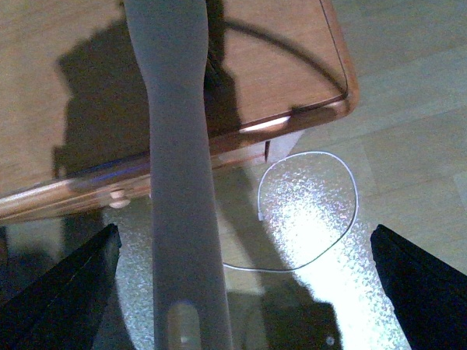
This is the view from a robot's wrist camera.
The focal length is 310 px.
Question: the move, not forward, that aims the claw at the brush handle at pixel x=175, y=172 (mm)?
Answer: left by 23 millimeters, up by 14 millimeters

Question: Is the gripper going to be short of the brush handle at pixel x=175, y=172 even after moving 40 millimeters in the direction it points? Yes or no?
Answer: no

